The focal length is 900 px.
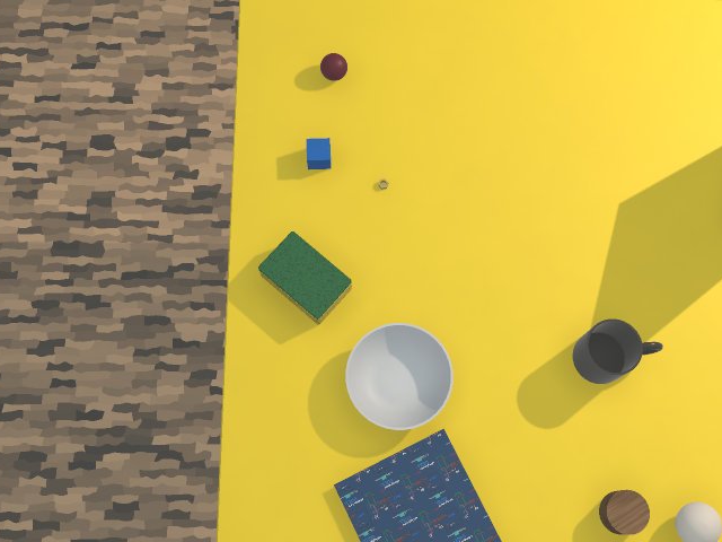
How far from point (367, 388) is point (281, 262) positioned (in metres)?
0.20

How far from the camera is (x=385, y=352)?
1209mm

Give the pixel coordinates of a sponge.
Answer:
(305, 277)

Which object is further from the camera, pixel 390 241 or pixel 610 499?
pixel 390 241

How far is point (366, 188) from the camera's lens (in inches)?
50.39

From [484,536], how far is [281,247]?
1.509ft

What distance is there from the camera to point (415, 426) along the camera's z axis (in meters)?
1.15

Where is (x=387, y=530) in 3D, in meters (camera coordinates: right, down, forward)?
(0.034, 0.329, 1.141)

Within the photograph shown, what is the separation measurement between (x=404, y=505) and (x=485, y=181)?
46.6cm

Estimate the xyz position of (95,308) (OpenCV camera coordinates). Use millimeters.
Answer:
(-580, 83, 1986)

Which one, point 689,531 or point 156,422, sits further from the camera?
point 156,422

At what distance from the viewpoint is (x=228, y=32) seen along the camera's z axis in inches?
85.54

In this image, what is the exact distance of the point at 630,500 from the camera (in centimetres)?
112.6

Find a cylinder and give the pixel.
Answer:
(624,512)

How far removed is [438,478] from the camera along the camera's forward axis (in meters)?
1.16

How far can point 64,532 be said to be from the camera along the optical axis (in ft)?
6.09

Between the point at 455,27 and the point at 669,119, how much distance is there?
347 millimetres

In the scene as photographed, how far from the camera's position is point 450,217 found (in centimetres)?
126.8

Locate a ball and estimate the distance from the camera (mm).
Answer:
(333, 67), 1290 mm
